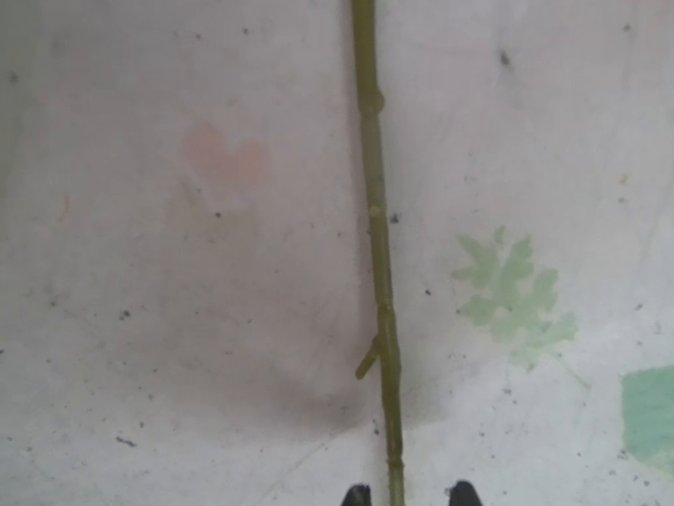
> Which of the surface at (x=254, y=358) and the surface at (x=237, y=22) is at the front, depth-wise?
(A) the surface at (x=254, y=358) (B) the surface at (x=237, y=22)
B
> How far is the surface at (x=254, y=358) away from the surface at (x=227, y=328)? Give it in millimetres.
9 mm
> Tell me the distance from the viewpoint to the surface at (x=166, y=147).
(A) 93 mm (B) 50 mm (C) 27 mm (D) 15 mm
A
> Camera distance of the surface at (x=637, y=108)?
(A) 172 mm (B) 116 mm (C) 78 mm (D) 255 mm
C
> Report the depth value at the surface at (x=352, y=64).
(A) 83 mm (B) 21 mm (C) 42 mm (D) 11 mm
A
